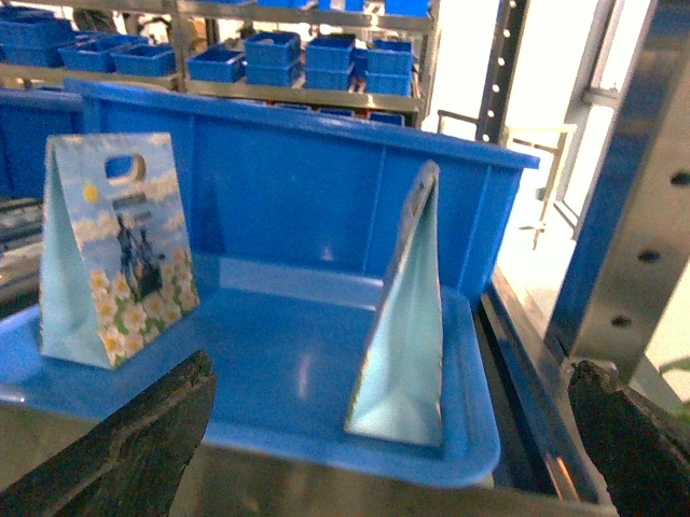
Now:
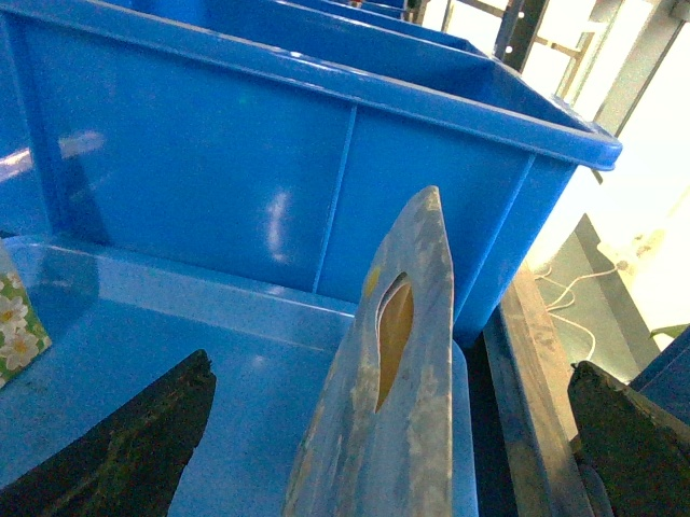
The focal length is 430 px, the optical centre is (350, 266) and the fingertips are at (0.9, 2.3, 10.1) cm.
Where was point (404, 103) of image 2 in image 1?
[412, 142]
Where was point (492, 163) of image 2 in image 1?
[467, 176]
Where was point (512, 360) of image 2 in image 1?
[503, 313]
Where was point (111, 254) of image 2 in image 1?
[228, 257]
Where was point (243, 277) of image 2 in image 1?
[316, 266]
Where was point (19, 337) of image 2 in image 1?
[188, 292]
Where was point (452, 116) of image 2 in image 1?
[440, 148]
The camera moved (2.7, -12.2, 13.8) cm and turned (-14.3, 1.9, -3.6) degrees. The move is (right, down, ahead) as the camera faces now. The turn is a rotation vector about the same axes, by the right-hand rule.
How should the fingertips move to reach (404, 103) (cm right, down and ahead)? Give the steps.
Same point in image 1: (412, 142)
Lens distortion: small
With the camera's turn undone = (412, 142) rotated by (14.3, -1.9, 3.6) degrees = (416, 19)
Shift in y = 19 − 103 = -84 px
Pixels from centre = 19 − 266 = -247 px
Depth = (focal length × move down − pixels from centre × move ahead) ÷ shift = (430 × (-12.2) − (-247) × 13.8) ÷ (-84) = (-5246 − (-3408.6)) ÷ (-84) = -1837.4 ÷ (-84) = 21.9 cm
Right of the camera = (x − centre x) × depth ÷ focal length = (404 − 350) × 21.9 ÷ 430 = 2.8 cm
Down from the camera = (y − centre y) × depth ÷ focal length = (103 − 266) × 21.9 ÷ 430 = -8.3 cm
Offset = (right, down, depth) − fingertips = (2.8, -8.3, 21.9) − (0.9, 2.3, 10.1) = (1.9, -10.6, 11.8) cm
Is that point where the fingertips would close? no
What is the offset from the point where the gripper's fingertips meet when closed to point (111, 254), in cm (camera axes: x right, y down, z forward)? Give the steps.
Same point in image 1: (228, 257)
Lens distortion: small
With the camera's turn undone = (228, 257) rotated by (14.3, -1.9, 3.6) degrees = (211, 137)
Shift in y = 137 − 254 = -117 px
Pixels from centre = 137 − 266 = -129 px
Depth = (focal length × move down − pixels from centre × move ahead) ÷ shift = (430 × (-12.2) − (-129) × 13.8) ÷ (-117) = (-5246 − (-1780.2)) ÷ (-117) = -3465.8 ÷ (-117) = 29.6 cm
Right of the camera = (x − centre x) × depth ÷ focal length = (111 − 350) × 29.6 ÷ 430 = -16.5 cm
Down from the camera = (y − centre y) × depth ÷ focal length = (254 − 266) × 29.6 ÷ 430 = -0.8 cm
Offset = (right, down, depth) − fingertips = (-16.5, -0.8, 29.6) − (0.9, 2.3, 10.1) = (-17.4, -3.1, 19.5) cm
Is that point where the fingertips would close? no
